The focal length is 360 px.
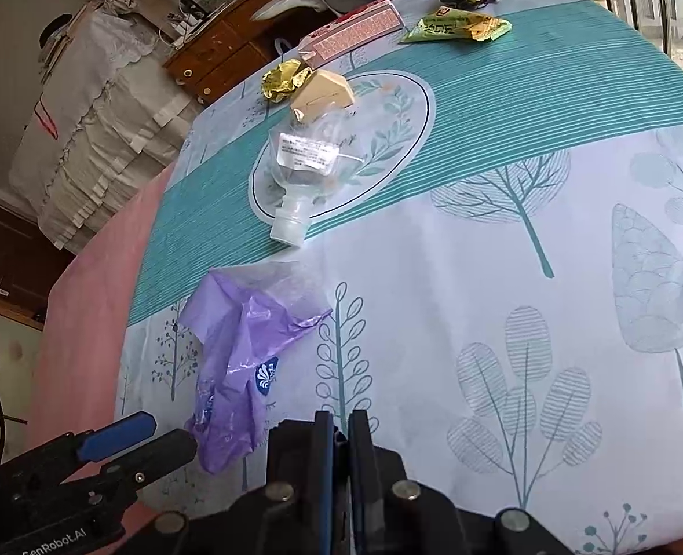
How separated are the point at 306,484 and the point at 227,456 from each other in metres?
0.136

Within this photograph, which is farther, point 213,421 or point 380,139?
point 380,139

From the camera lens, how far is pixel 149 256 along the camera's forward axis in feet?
1.455

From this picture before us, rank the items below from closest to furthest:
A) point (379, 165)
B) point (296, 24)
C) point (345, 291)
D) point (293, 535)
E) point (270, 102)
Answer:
point (293, 535) < point (345, 291) < point (379, 165) < point (270, 102) < point (296, 24)

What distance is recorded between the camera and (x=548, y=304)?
0.522 feet

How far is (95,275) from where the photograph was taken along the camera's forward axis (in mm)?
1009

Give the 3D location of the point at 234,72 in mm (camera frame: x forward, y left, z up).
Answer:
(1255, 436, 874)

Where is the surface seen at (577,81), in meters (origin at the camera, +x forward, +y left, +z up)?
(0.203, -0.184, 0.163)

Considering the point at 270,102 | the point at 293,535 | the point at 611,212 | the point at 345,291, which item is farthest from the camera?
the point at 270,102

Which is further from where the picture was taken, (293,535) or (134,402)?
(134,402)

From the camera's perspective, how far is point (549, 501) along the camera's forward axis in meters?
0.117

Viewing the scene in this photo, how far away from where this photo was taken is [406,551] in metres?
0.057

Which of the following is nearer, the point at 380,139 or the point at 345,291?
the point at 345,291

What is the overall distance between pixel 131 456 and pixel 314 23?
5.024 ft

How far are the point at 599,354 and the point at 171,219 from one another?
0.491 meters

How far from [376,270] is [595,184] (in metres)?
0.152

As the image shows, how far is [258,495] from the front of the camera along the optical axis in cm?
7.0

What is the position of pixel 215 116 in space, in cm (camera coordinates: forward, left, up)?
(54.3, 21.3, 28.5)

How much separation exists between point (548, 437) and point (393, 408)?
0.084 metres

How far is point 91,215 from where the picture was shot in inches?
67.18

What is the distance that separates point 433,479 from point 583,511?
3.14 inches

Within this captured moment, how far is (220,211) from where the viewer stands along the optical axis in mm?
372

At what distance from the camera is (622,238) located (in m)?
0.148
